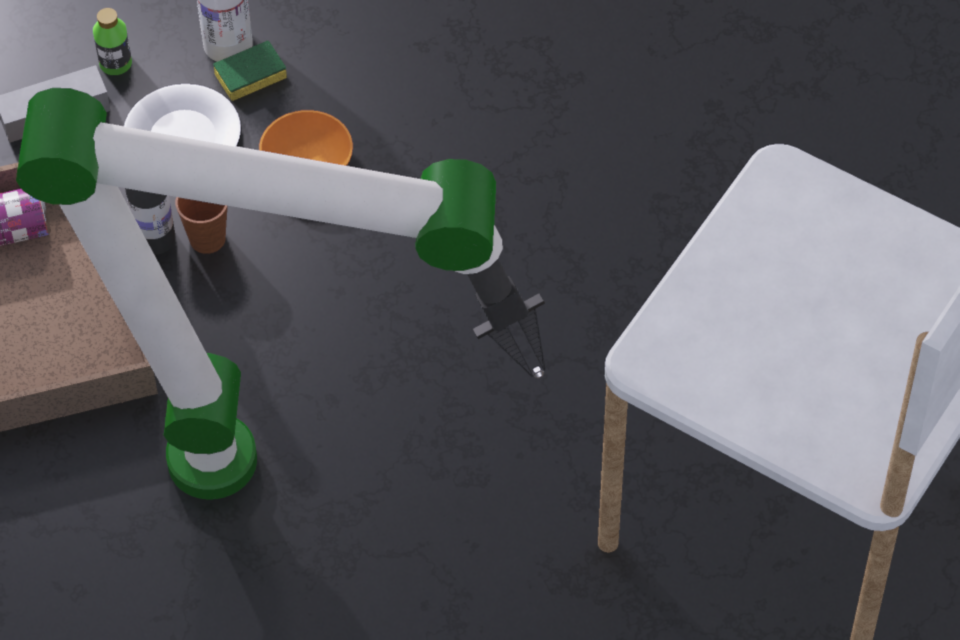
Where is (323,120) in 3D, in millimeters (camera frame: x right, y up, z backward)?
(-234, 299, -4240)

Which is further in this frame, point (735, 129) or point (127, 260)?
point (735, 129)

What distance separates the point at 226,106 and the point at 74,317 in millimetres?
424

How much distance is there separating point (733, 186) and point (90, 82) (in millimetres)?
1123

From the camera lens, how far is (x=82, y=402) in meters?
3.981

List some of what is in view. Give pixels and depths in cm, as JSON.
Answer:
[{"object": "sponge", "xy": [250, 70], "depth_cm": 430.1}, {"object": "bottle", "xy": [112, 43], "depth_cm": 427.0}]

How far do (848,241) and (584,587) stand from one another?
2.028 feet

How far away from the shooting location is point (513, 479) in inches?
154.84

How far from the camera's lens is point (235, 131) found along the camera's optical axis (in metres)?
4.250

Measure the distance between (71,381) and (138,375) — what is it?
9.4 cm

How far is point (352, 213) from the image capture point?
11.259 feet

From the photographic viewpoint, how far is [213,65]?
4342 mm

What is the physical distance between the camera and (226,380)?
380.5 cm

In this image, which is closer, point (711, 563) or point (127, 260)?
point (127, 260)

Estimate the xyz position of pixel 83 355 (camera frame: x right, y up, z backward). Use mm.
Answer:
(-567, -51, -4049)

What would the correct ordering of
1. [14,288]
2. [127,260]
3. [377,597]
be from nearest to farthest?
[127,260]
[377,597]
[14,288]

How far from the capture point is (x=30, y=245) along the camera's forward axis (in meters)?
4.155

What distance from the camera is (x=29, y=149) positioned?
330.0cm
